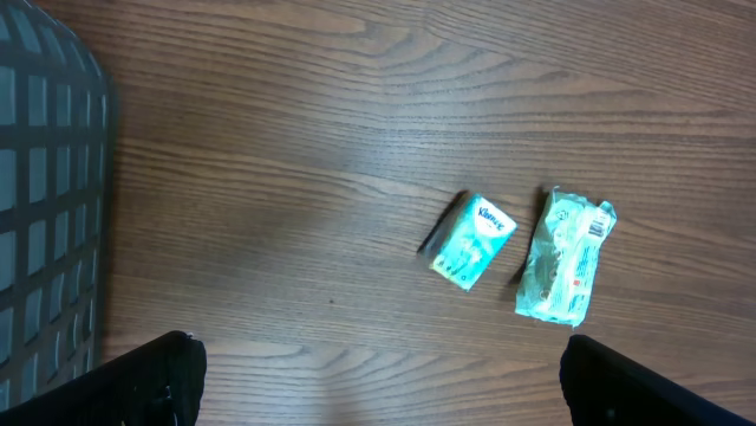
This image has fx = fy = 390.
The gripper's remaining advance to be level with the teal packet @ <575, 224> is 23cm.
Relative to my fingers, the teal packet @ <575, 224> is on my right.
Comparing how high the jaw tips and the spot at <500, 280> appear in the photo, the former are lower.
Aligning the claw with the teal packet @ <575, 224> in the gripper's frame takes 18cm right and 9cm down.
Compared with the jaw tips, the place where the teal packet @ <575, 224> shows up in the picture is higher.
